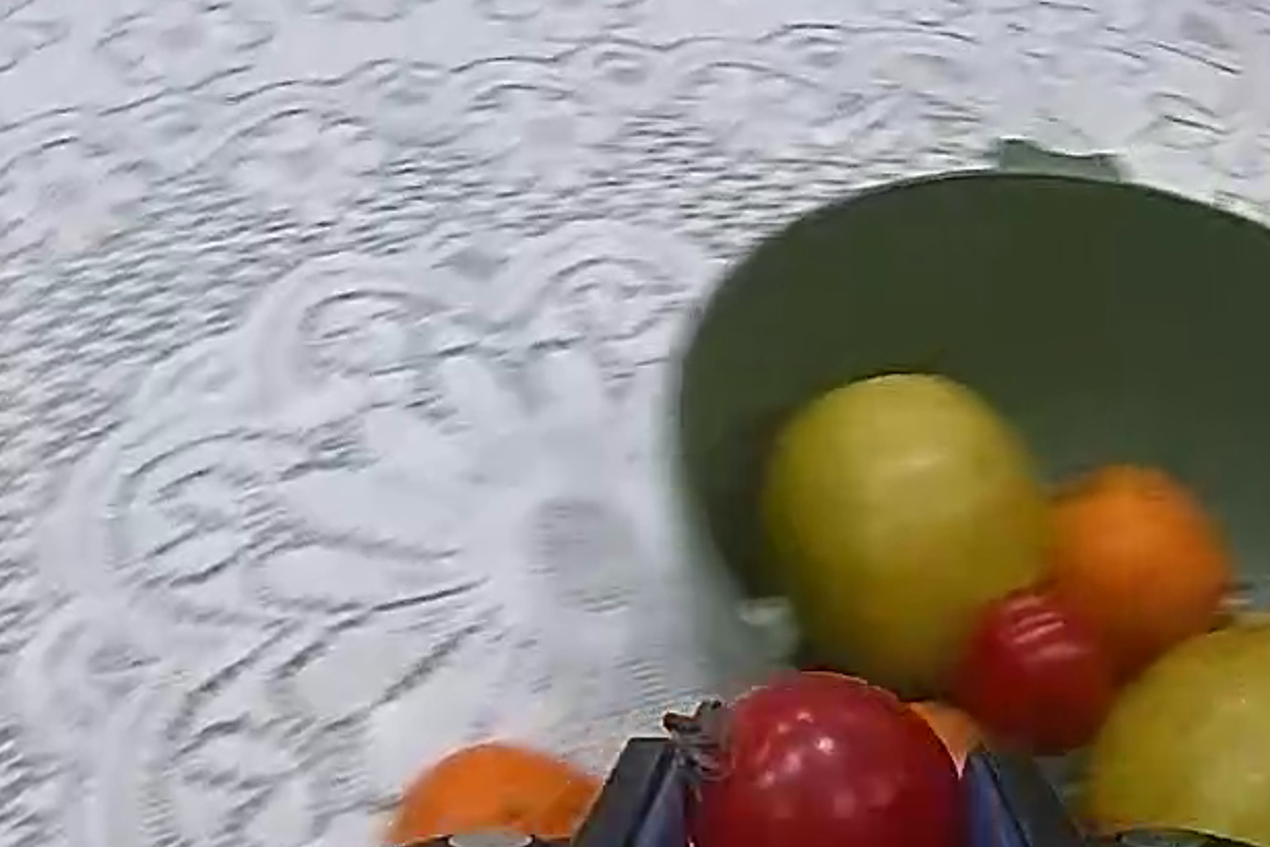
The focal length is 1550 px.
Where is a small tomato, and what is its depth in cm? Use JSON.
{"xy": [1035, 672], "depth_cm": 27.7}
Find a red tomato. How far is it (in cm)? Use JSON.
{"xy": [829, 812], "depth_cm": 14.1}
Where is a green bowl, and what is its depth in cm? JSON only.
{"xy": [1163, 296], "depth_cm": 35.6}
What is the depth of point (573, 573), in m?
0.336
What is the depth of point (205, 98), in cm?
45.4
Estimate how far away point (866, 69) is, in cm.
54.1
